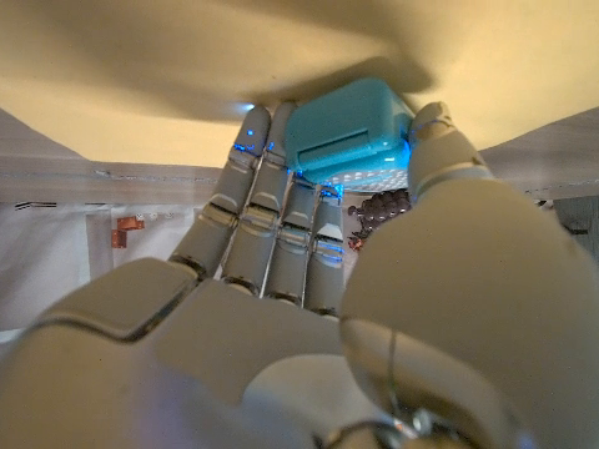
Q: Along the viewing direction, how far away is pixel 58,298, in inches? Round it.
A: Looks like 19 in.
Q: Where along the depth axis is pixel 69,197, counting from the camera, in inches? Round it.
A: I'd estimate 15 in.
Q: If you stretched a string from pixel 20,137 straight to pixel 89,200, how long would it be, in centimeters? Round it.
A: They're about 31 cm apart.
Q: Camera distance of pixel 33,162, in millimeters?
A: Somewhere near 215 mm.
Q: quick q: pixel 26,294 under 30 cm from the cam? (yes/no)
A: no
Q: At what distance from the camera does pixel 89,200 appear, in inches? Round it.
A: The camera is 17 in from pixel 89,200.
